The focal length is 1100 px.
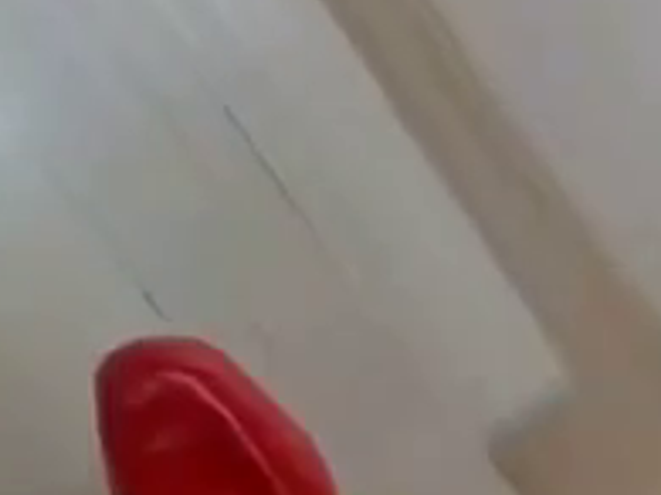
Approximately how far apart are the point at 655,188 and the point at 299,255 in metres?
0.04

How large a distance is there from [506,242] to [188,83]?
41mm

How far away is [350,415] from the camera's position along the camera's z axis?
131 millimetres

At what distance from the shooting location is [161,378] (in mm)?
96

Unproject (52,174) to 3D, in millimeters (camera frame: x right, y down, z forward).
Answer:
(-32, -9, 127)

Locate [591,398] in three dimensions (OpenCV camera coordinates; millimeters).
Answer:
(30, 18, 133)

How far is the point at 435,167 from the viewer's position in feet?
0.43

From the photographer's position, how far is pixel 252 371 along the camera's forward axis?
0.13 meters

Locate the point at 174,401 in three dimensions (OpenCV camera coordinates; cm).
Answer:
(-1.4, 1.3, 9.5)

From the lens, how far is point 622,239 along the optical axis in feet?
0.44

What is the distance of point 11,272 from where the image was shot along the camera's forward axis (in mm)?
127

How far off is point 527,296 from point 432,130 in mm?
22

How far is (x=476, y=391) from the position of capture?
0.434 ft

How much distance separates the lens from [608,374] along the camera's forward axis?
0.13 metres

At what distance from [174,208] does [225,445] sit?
4.2 cm

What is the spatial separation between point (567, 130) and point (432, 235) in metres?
0.02

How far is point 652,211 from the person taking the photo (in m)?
0.13
